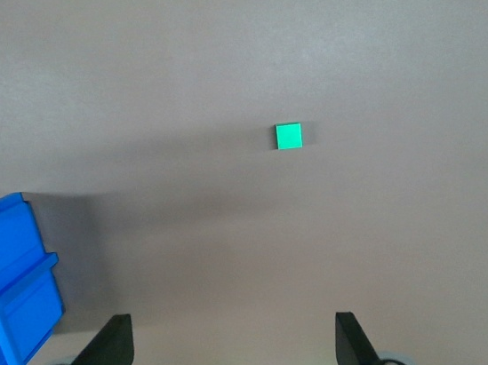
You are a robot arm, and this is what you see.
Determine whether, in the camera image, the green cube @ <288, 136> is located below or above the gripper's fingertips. above
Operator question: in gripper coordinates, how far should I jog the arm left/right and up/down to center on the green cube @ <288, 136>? 6.0 cm right / 10.3 cm up
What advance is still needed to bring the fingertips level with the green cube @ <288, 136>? 35.8 cm
